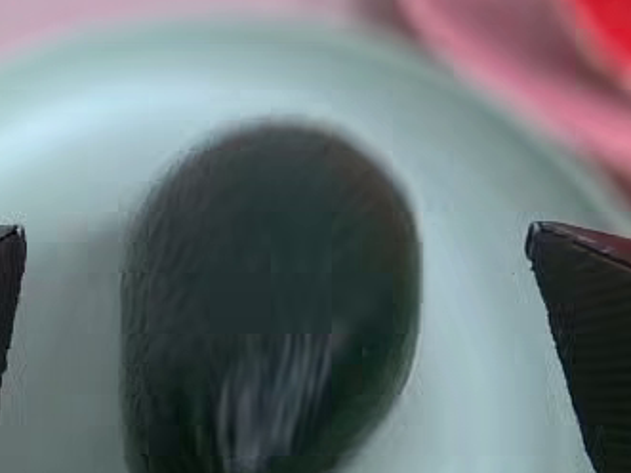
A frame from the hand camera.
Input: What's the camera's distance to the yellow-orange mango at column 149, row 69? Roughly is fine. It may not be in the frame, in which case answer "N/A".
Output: N/A
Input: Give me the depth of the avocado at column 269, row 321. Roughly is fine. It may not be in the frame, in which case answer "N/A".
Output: 12 cm
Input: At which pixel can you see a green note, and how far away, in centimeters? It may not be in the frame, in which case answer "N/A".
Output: N/A
